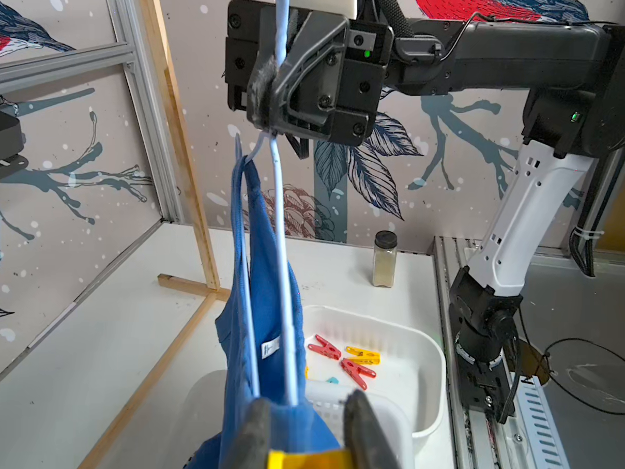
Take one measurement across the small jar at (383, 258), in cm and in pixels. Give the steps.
Real span ~ 11.1 cm
Endpoints: (382, 286), (386, 230)
Span in pixels = sqrt((386 - 382)**2 + (286 - 230)**2) = 56 px
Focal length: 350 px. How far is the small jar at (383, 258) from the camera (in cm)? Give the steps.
Depth = focal length * real span / span in pixels = 350 * 11.1 / 56 = 69.4 cm
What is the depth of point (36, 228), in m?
0.687
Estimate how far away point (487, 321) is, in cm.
48.9
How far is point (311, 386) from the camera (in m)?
0.431
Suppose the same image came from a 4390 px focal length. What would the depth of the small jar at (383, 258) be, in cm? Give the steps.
Depth = focal length * real span / span in pixels = 4390 * 11.1 / 56 = 870.2 cm
